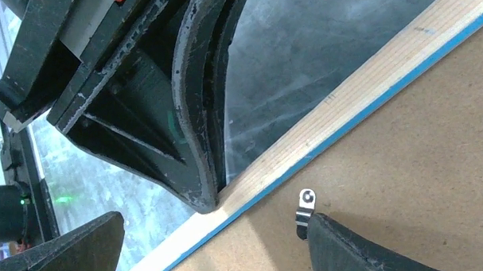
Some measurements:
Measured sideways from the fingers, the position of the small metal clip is 41 mm to the right.
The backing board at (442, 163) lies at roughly 123 mm from the camera.
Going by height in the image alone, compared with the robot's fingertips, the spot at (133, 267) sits lower.
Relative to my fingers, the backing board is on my right.
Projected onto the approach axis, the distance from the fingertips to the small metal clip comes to 7 mm.
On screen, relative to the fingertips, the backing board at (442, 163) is higher.
